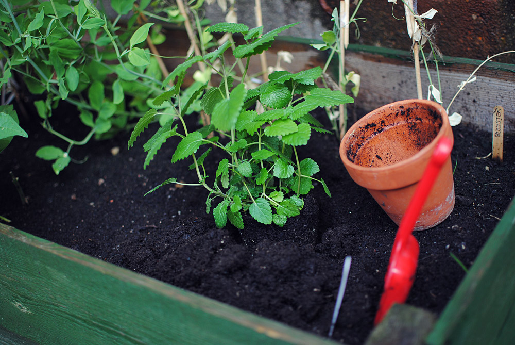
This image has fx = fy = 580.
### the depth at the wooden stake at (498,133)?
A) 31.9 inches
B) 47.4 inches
A

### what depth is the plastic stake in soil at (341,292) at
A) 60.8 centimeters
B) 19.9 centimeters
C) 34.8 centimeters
A

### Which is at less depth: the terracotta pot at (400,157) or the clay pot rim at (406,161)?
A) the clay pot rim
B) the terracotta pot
A

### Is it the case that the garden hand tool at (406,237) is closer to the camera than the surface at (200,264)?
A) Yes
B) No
A

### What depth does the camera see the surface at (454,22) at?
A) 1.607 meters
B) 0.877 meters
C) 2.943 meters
B

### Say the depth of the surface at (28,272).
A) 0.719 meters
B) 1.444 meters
A

